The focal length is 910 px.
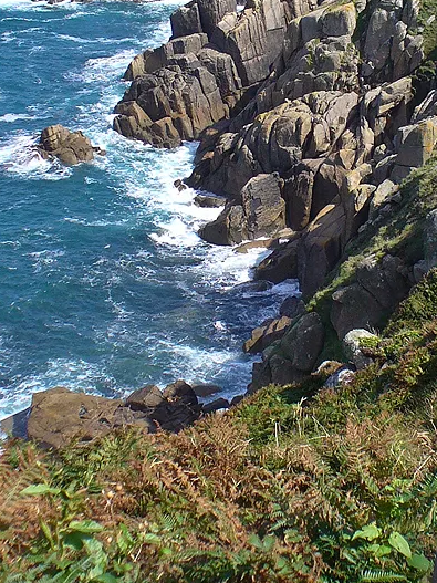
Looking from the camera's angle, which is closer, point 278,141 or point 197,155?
point 278,141

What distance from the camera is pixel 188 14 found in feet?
180

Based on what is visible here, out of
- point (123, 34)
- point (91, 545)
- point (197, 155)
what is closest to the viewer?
point (91, 545)

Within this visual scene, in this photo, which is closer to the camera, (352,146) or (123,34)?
(352,146)

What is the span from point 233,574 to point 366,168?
30004 mm

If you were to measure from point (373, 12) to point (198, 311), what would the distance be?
1789cm

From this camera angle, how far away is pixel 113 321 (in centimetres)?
3424

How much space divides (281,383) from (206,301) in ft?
37.2

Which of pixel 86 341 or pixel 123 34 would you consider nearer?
pixel 86 341

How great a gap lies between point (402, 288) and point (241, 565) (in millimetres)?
17685

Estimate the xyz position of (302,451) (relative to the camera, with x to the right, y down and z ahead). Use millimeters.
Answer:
(700, 1329, 7531)

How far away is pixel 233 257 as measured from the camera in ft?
125

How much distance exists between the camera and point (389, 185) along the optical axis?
3013 centimetres

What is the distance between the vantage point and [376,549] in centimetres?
551

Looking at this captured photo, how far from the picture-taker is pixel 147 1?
242ft

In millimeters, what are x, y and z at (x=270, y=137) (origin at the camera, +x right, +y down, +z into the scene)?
(2284, -6674, 39751)

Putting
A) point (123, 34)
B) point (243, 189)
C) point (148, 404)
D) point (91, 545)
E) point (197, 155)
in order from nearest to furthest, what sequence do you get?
point (91, 545), point (148, 404), point (243, 189), point (197, 155), point (123, 34)

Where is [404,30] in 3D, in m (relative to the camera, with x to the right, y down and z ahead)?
(8.28, -11.60, 40.38)

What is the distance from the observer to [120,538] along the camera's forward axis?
5.79m

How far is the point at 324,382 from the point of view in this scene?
757 inches

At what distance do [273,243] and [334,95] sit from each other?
24.3 feet

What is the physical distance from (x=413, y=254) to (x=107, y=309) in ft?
50.1

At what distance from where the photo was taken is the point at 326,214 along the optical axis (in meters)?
35.6
